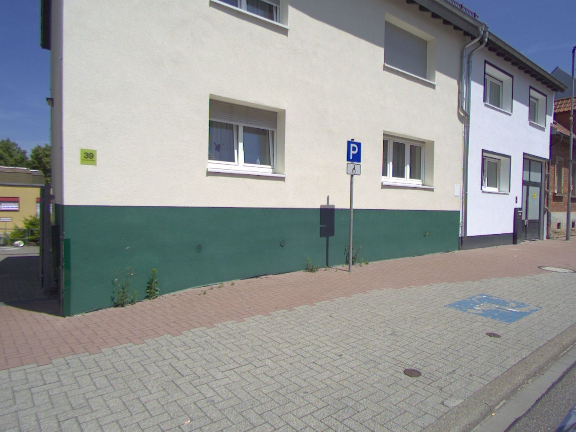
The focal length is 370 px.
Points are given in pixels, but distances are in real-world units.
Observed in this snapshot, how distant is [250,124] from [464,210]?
7523 millimetres

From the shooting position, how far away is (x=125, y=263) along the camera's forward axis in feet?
18.2

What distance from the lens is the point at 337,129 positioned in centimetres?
808

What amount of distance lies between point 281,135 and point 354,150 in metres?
1.52

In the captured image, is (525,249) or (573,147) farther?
(573,147)

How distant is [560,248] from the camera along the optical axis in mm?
12636

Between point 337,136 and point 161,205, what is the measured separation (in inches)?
160

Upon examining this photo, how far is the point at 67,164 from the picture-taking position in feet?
16.7

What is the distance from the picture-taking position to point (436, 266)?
8380 millimetres

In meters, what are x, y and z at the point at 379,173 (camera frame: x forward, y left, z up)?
(8.96, -2.18, 0.98)

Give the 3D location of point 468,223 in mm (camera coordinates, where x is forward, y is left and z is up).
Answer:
(11507, -5589, -222)

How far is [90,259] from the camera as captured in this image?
5.26 metres

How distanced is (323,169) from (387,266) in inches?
98.8

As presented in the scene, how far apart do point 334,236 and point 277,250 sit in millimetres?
1527

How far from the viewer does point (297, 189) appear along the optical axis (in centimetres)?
751

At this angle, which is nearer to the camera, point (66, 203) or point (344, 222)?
point (66, 203)

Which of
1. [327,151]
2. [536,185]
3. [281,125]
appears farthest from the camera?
[536,185]

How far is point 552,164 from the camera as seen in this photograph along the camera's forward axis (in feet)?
53.6

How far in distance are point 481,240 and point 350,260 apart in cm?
605

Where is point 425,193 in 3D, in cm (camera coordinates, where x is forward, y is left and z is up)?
(1007, -371, 59)

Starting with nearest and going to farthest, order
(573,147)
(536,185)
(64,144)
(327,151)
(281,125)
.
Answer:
1. (64,144)
2. (281,125)
3. (327,151)
4. (573,147)
5. (536,185)

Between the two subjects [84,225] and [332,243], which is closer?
[84,225]

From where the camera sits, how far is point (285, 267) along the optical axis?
24.1ft
